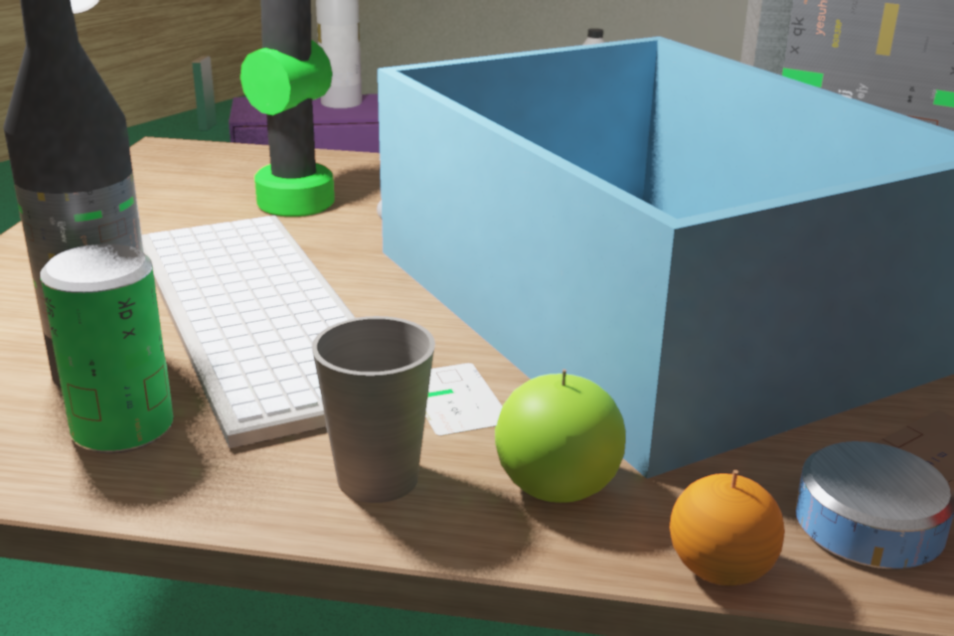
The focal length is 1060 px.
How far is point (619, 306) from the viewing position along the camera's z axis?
2.156ft

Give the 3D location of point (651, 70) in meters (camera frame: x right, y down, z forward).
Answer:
(0.170, -0.241, 1.033)

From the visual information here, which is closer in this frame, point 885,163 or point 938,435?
point 938,435

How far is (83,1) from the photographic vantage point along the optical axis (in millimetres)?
1110

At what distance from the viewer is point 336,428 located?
622 mm

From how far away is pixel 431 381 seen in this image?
2.535 feet

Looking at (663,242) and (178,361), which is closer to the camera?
(663,242)

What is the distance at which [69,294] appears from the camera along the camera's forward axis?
630mm

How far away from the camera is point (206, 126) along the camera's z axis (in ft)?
12.521

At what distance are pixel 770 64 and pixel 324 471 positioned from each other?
135.3cm

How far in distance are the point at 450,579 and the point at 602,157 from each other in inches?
22.39

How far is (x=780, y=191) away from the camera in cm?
91.9

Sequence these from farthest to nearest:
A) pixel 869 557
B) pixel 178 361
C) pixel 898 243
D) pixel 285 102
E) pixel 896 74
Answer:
pixel 285 102
pixel 896 74
pixel 178 361
pixel 898 243
pixel 869 557

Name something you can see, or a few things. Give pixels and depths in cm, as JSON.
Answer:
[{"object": "card", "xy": [460, 400], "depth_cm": 74.9}]

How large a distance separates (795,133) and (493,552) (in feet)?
1.575

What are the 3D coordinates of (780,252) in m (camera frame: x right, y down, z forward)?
(0.184, -0.040, 0.645)

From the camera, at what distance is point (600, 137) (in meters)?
1.036

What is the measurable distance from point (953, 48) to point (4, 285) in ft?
2.640
